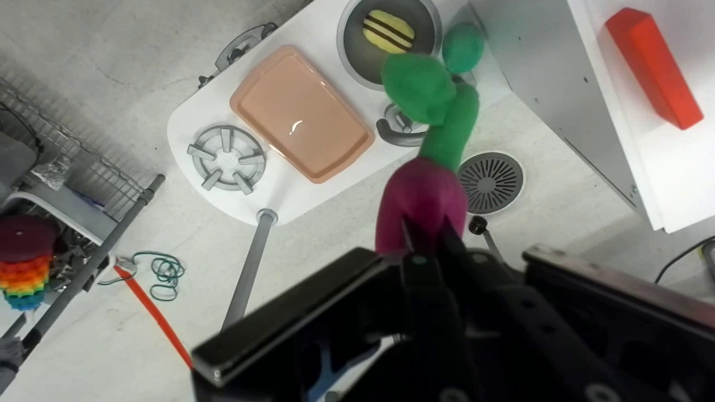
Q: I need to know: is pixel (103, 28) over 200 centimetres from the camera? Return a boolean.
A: False
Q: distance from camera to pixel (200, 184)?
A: 77.8 centimetres
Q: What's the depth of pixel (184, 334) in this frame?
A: 173.6 centimetres
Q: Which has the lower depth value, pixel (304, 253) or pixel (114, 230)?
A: Pixel (114, 230)
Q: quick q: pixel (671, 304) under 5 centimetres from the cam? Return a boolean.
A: False
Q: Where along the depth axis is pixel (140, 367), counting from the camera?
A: 181.9 centimetres
